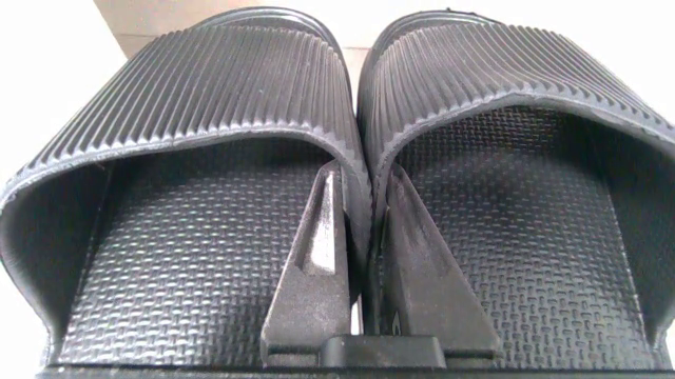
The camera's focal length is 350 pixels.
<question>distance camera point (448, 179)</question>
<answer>Point (448, 179) sits about 14.1 cm away.</answer>
